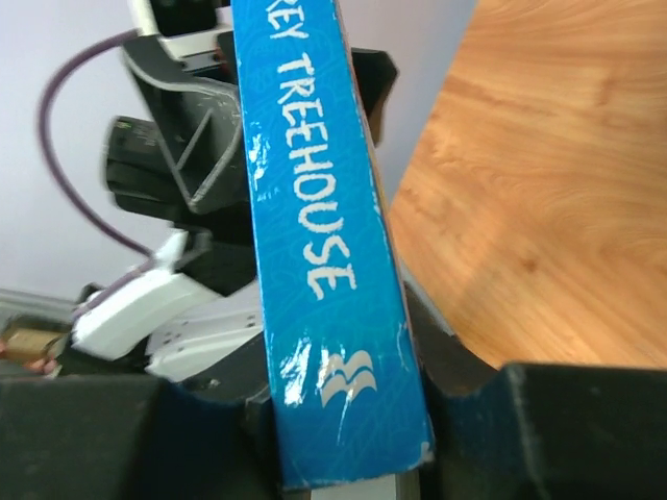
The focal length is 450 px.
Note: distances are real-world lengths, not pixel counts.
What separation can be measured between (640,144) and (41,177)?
0.752 meters

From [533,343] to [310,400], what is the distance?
1.222 ft

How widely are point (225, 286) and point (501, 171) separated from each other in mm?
320

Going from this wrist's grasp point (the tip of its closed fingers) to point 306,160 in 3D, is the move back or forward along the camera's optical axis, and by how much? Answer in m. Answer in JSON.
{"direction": "back", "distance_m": 0.070}

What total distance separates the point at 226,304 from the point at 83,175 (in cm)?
33.6

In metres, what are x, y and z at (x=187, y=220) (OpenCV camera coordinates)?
(-0.114, -0.023, 0.354)

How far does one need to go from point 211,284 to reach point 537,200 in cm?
31.8

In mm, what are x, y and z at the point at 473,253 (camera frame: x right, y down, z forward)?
(160, 4, 503)

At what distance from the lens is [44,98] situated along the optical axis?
0.630 meters

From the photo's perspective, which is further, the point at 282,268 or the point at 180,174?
the point at 180,174

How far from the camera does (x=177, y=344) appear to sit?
506 millimetres

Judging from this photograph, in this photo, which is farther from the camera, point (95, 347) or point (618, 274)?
point (95, 347)

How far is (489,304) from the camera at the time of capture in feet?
1.497

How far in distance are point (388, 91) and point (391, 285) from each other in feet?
0.503

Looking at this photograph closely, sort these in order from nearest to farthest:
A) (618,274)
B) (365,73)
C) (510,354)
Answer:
(365,73), (618,274), (510,354)

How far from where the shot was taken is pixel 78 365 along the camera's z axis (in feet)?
1.557

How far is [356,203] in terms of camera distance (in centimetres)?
7.7

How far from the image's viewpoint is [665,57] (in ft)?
1.082

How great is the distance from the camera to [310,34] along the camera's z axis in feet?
0.295

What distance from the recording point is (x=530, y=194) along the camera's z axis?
0.437m

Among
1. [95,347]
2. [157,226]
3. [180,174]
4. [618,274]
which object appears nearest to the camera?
[180,174]

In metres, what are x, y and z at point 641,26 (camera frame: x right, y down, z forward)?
(0.258, -0.187, 0.357)

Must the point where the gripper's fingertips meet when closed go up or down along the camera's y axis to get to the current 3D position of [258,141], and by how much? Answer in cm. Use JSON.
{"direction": "up", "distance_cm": 3.7}

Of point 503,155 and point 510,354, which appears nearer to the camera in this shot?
point 510,354

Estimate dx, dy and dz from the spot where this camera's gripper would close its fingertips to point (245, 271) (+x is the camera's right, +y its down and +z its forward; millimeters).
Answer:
(-75, 1, 233)

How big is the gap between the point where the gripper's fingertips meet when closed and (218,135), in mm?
105

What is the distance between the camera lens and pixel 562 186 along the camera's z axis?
399 millimetres
